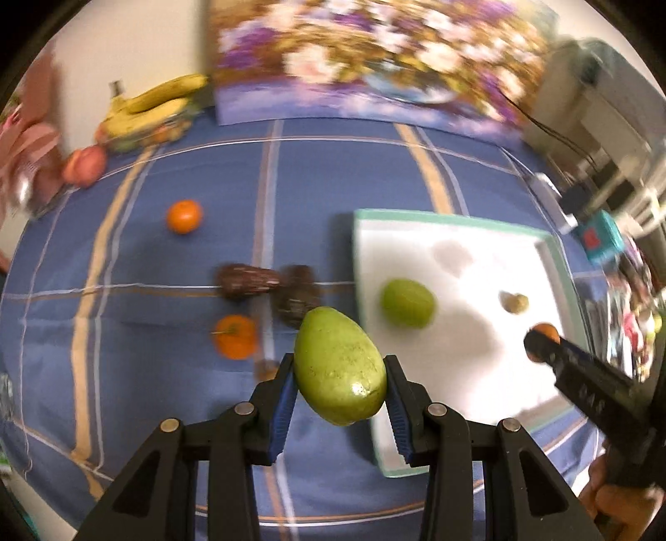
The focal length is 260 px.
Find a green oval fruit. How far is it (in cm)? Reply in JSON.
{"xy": [338, 365], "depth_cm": 8.9}
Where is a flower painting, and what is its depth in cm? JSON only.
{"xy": [290, 74], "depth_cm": 27.2}
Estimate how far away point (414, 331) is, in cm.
21.8
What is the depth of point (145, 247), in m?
0.224
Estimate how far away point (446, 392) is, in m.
0.199
